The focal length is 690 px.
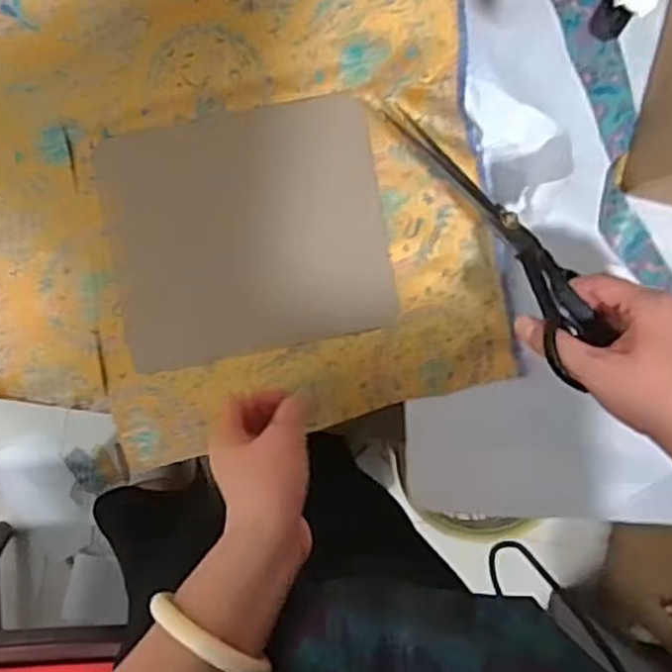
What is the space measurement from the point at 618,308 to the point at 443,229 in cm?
16.1

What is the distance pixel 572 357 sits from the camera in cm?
45.3

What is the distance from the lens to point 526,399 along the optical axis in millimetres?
612

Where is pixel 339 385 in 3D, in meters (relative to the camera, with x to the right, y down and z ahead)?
(-0.001, 0.042, 0.587)

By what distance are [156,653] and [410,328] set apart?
0.327 m

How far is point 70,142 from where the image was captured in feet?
1.761

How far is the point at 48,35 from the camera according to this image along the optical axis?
49.2 centimetres

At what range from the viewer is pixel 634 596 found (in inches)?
51.40

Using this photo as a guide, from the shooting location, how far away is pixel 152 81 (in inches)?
21.09

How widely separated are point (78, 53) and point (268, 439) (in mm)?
326

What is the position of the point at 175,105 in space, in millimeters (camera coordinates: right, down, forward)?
(-132, -185, 549)

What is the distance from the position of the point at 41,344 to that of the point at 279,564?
0.282 m

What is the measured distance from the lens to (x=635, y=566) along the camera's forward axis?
131.0 cm

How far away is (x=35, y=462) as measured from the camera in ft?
3.922

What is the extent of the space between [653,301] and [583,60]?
0.813ft

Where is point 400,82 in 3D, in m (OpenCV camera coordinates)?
(0.046, -0.200, 0.572)

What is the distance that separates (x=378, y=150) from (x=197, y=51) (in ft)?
0.535

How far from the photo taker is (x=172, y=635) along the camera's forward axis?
0.369 m
